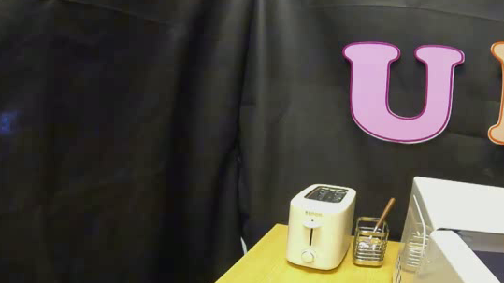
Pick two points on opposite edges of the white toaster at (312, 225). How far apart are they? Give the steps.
Actual size ≈ 13.1 cm
Edge pixels: (289, 223), (351, 230)
Size in pixels = √((351 − 289)² + (230 − 223)²) = 62 px
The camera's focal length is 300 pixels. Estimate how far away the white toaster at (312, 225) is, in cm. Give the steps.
Depth = focal length × actual size / size in pixels = 300 × 13.1 / 62 = 63.4 cm
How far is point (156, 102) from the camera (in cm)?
55.3
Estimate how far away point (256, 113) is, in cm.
81.5
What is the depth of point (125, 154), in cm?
50.7
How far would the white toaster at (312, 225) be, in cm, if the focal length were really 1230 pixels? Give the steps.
Depth = focal length × actual size / size in pixels = 1230 × 13.1 / 62 = 259.9 cm
